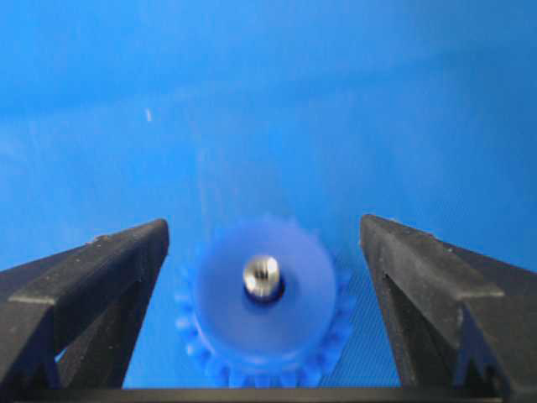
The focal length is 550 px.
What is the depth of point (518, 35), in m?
0.28
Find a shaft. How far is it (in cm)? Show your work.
Position in the image: (261, 275)
Endpoints: (262, 256), (262, 301)
Size in the image = 301 - 256 = 45 px
Real size ≈ 1.5 cm
Depth = focal length * real size / size in the image = 550 * 1.5 / 45 = 18.3 cm
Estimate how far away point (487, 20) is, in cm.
28.3
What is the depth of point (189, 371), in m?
0.21
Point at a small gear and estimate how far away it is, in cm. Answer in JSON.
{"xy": [264, 306], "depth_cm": 17.6}
